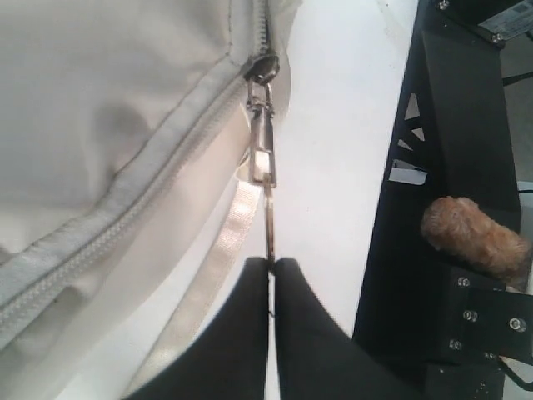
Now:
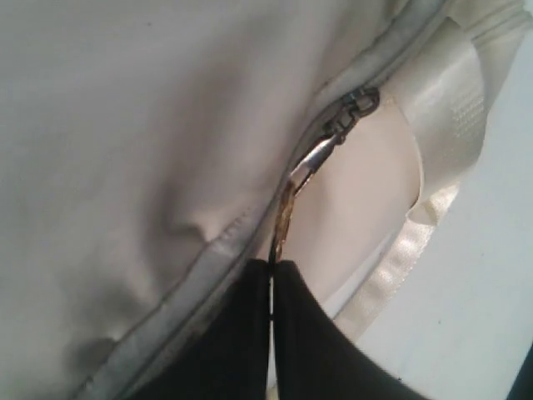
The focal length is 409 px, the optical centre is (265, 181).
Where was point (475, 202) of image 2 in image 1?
[302, 156]
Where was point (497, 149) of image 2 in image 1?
[313, 110]
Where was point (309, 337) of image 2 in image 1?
on the gripper
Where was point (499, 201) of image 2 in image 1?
[321, 153]
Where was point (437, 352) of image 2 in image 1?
hidden
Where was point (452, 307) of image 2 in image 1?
[298, 250]
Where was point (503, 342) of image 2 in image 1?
[344, 272]
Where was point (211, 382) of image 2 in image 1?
on the gripper
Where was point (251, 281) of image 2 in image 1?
on the gripper
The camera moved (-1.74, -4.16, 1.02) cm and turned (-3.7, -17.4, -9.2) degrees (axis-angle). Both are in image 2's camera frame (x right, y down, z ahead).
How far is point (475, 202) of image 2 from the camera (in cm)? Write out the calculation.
In image 1: (302, 156)
Lens distortion: small
Corrected for the turn = (302, 156) rotated by (3.7, 17.4, 9.2) degrees = (441, 144)
Parallax in y = 144 - 202 = -58 px
Pixels from centre = 144 - 181 = -37 px
Depth = (focal length · move down - pixels from centre · move ahead) / parallax = (409 · (-4.16) - (-37) · 1.02) / (-58) = (-1701.44 - (-37.74)) / (-58) = -1663.7 / (-58) = 28.7 cm
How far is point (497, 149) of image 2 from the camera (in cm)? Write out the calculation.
In image 1: (313, 110)
Lens distortion: small
Corrected for the turn = (313, 110) rotated by (3.7, 17.4, 9.2) degrees = (464, 95)
Parallax in y = 95 - 149 = -54 px
Pixels from centre = 95 - 181 = -86 px
Depth = (focal length · move down - pixels from centre · move ahead) / parallax = (409 · (-4.16) - (-86) · 1.02) / (-54) = (-1701.44 - (-87.72)) / (-54) = -1613.72 / (-54) = 29.9 cm
